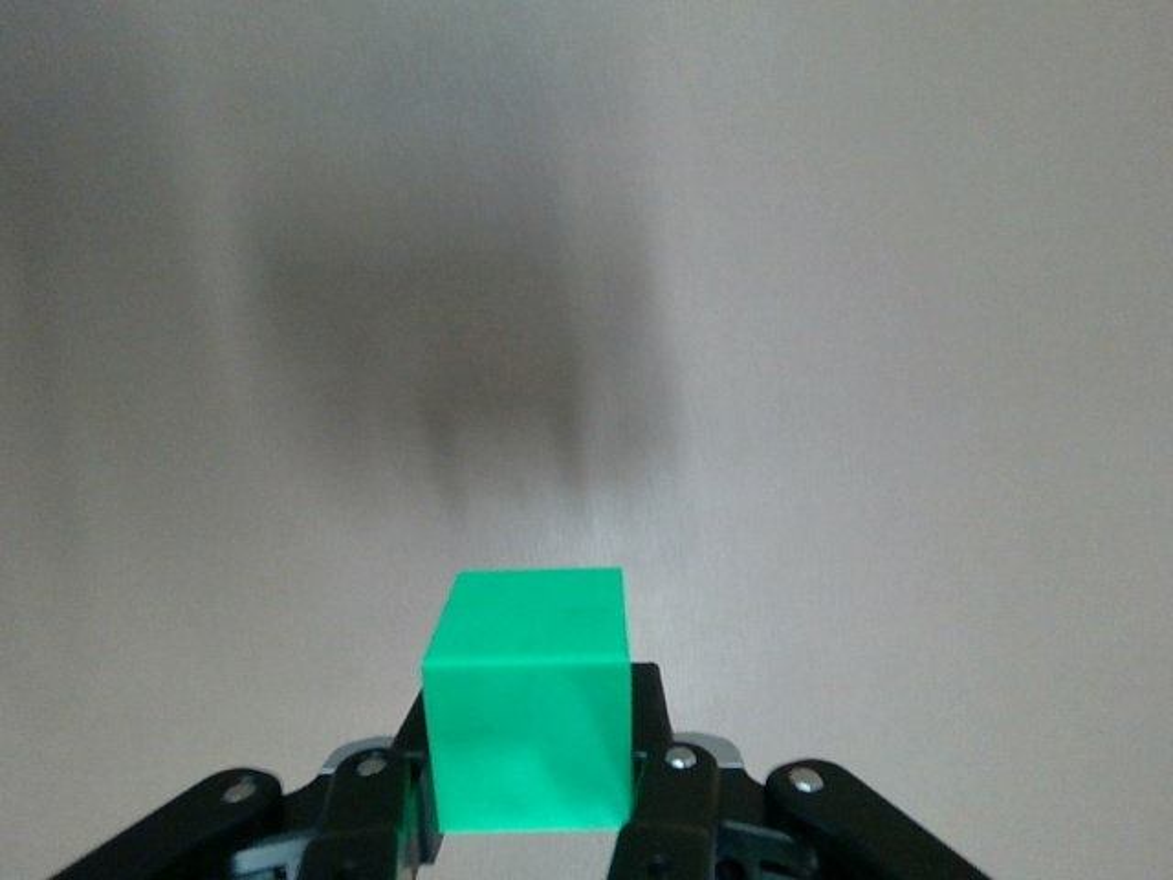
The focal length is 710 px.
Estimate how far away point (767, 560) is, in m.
0.257
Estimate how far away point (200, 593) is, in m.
0.249
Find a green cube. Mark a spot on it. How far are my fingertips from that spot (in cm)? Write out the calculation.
Where the fingertips would meet: at (544, 701), depth: about 16.4 cm
Green cube: at (526, 660), depth: about 12.0 cm
Forward = object depth - fingertip depth = 12.0 - 16.4 = -4.4 cm
Right of the fingertips: about 0.0 cm
Down from the fingertips: about -2.3 cm
Straight-line distance = sqrt(forward^2 + right^2 + down^2) = sqrt((-4.4)^2 + 0.0^2 + (-2.3)^2) = 5.0 cm
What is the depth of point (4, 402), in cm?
23.7
